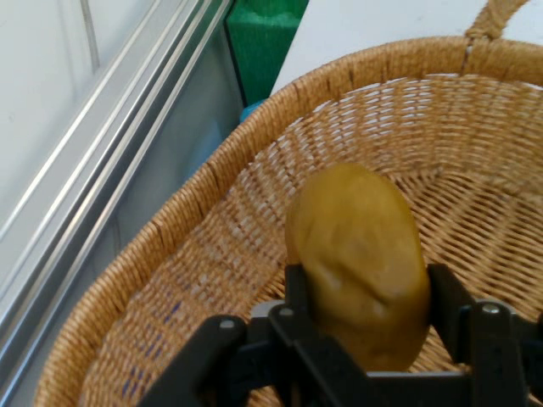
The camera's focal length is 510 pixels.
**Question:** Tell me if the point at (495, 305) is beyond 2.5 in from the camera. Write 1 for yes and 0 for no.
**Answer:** 1

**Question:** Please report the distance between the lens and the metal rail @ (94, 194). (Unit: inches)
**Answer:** Approx. 17.4 in

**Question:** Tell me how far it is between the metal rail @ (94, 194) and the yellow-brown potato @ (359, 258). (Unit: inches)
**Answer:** Approx. 12.9 in

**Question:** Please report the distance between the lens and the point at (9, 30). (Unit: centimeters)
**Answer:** Approx. 42.7 cm

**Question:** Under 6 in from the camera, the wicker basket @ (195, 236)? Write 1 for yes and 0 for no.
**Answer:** 0

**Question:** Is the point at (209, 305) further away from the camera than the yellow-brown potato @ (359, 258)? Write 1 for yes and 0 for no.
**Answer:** 1

